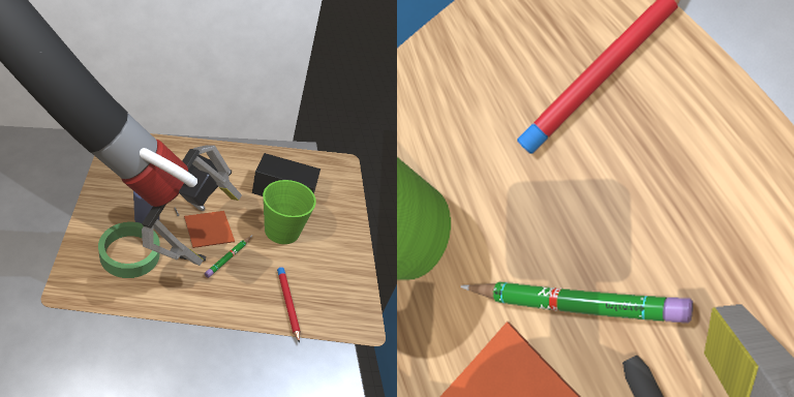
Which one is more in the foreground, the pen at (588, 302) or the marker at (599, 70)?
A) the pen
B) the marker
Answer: A
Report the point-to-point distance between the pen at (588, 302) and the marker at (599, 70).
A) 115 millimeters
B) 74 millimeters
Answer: A
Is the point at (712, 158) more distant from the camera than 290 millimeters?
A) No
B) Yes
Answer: A
